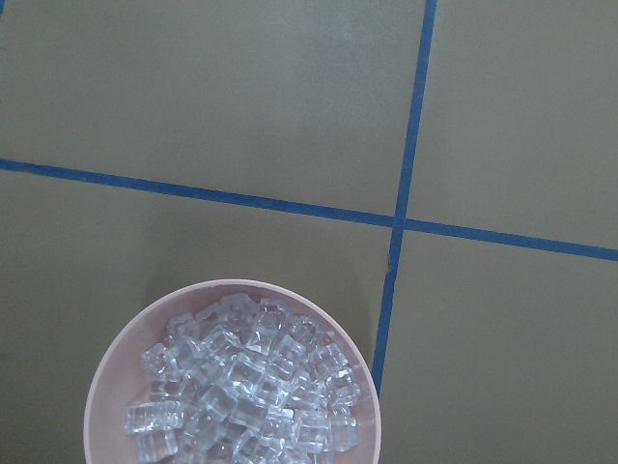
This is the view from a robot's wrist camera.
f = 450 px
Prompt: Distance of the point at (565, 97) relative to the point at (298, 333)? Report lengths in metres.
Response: 0.322 metres

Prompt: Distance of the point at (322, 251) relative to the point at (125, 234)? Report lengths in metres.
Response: 0.180 metres

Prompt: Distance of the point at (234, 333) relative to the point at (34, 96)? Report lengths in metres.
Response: 0.293 metres

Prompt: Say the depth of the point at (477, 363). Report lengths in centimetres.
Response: 39.7 centimetres

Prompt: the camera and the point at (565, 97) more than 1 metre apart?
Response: no

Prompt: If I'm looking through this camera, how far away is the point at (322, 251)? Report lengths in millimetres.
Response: 404 millimetres

